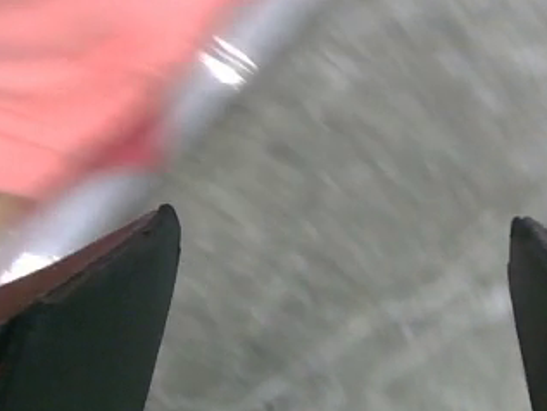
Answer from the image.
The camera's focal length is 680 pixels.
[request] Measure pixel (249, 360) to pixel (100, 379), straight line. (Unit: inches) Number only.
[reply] 9.1
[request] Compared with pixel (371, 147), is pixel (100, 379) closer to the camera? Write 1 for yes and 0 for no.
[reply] 1
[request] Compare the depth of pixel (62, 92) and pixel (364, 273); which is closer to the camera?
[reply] pixel (62, 92)
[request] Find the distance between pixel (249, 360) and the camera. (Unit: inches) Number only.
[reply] 13.4
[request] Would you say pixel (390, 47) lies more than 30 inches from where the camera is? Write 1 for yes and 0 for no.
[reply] 0
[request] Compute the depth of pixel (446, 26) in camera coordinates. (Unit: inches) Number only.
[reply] 13.2
